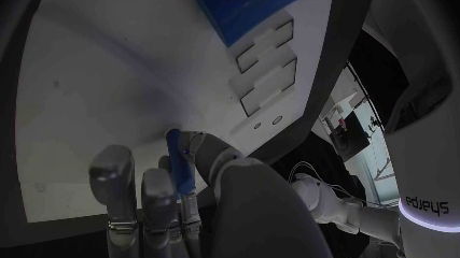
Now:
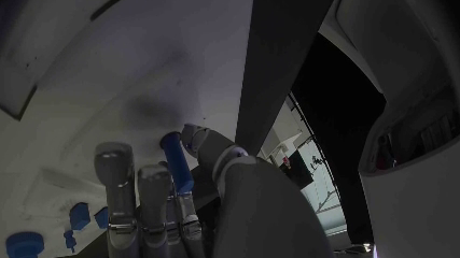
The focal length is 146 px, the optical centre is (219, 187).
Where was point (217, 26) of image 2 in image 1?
[304, 73]
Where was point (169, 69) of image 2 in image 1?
[286, 92]
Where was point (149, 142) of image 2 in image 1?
[268, 121]
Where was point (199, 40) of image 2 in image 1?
[298, 80]
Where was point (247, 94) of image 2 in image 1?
[312, 90]
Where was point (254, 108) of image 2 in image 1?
[316, 94]
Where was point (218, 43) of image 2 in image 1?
[304, 78]
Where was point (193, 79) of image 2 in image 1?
[292, 93]
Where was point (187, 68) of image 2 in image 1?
[292, 90]
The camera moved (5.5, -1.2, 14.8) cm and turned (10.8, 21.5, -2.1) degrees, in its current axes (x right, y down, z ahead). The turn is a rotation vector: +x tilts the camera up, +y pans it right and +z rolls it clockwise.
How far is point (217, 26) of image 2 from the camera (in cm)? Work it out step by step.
In image 1: (304, 73)
Lens distortion: too large to triangulate
Depth ≈ 6.7 cm
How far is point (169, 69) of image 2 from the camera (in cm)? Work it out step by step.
In image 1: (286, 92)
Lens distortion: too large to triangulate
Depth ≈ 7.5 cm
